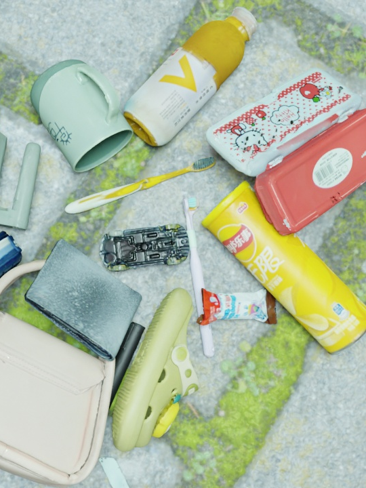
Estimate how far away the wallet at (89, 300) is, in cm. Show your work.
Edges: (41, 268), (128, 330)
Actual size ≈ 11.8 cm
Size in pixels = √((128 - 41)² + (330 - 268)²) = 107 px
Focal length ≈ 620 px
Depth = focal length · actual size / size in pixels = 620 · 11.8 / 107 = 68.4 cm
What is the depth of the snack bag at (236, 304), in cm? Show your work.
Edges: (197, 319), (277, 319)
Actual size ≈ 9.2 cm
Size in pixels = 277 - 197 = 80 px
Depth = focal length · actual size / size in pixels = 620 · 9.2 / 80 = 71.3 cm
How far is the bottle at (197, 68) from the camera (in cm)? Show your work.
Edges: (250, 12), (135, 134)
Actual size ≈ 19.7 cm
Size in pixels = √((250 - 135)² + (134 - 12)²) = 168 px
Depth = focal length · actual size / size in pixels = 620 · 19.7 / 168 = 72.7 cm
